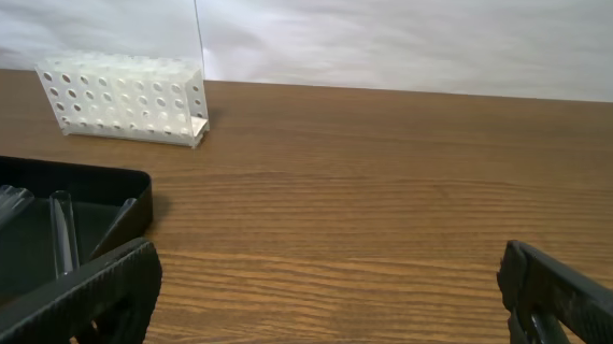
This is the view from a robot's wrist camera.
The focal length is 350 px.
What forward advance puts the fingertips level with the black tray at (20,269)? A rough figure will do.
approx. 0.12 m
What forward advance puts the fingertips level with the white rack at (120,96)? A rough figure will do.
approx. 0.33 m
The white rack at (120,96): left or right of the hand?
left
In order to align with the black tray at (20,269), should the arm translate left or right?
left
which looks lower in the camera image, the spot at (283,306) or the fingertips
the spot at (283,306)
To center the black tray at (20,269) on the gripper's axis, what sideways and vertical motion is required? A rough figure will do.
left by 0.25 m, down by 0.14 m
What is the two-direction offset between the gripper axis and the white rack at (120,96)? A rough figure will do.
left by 0.26 m, down by 0.07 m
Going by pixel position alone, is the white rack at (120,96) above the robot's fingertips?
yes
